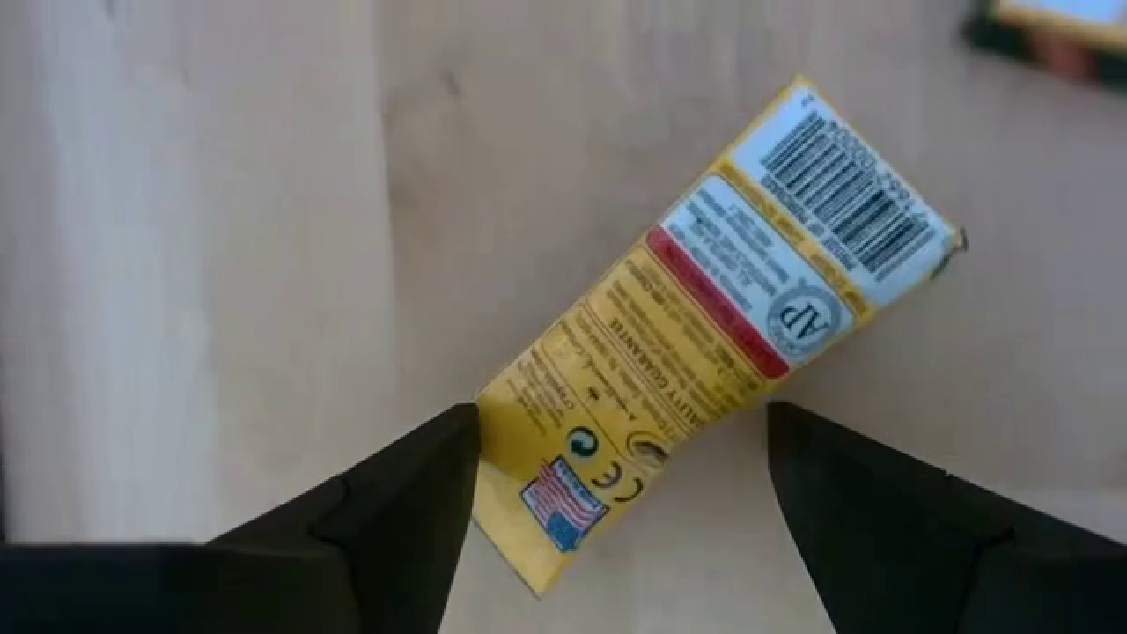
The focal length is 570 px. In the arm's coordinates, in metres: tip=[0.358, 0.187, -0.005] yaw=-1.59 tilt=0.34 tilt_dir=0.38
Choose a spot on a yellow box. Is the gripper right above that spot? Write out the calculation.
Yellow box: at (715, 317)
Where the gripper would land: (621, 422)
Gap right in the picture ≈ 0.015 m
Gap up in the picture ≈ 0.020 m
Picture right, in the arm's axes = (cos(yaw), sin(yaw)) = (cos(-1.59), sin(-1.59)) = (-0.019, -1.000)
Picture up, in the arm's axes = (-sin(yaw), cos(yaw)) = (1.000, -0.019)
Move = gap right × picture right + gap up × picture up = 0.015 × (-0.019, -1.000) + 0.020 × (1.000, -0.019) = (0.020, -0.015) m
Target = tip + move = (0.358, 0.187) + (0.020, -0.015) = (0.378, 0.172) m
Length of the move = √(0.020² + (-0.015)²) = 0.025 m
Lined up (within 0.02 m)? 0.025 ≥ 0.02, so no
